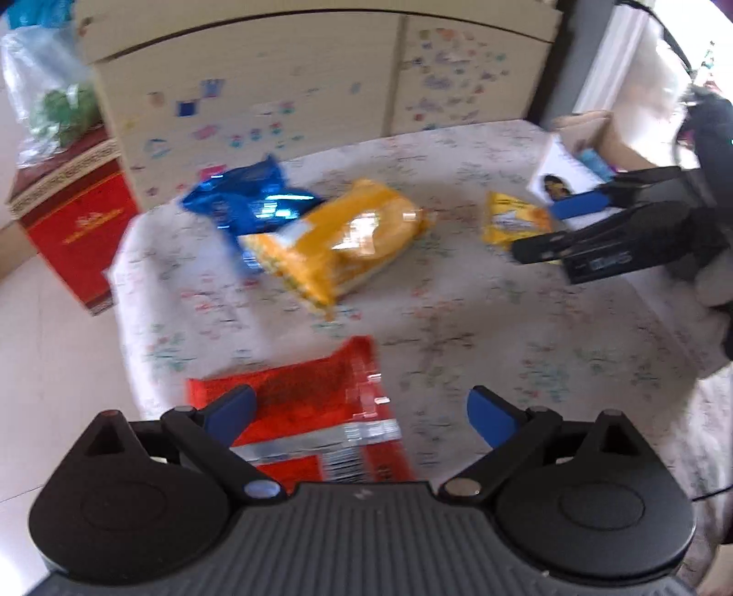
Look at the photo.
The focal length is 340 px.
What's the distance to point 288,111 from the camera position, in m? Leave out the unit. 0.27
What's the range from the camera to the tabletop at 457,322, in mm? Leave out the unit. 216
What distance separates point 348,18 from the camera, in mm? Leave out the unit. 212
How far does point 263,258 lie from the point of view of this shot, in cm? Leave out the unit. 19
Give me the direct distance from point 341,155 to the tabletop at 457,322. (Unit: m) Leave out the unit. 0.21
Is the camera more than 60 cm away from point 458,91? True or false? false
